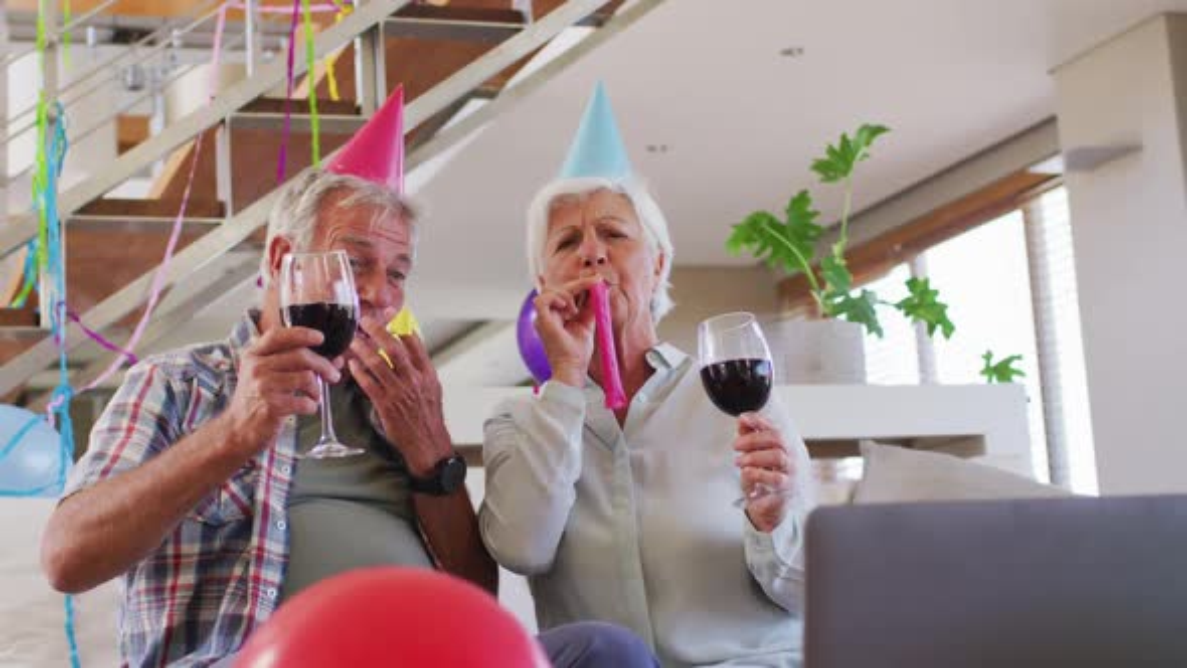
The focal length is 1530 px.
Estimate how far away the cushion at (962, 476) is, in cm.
202.1
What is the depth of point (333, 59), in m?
4.359
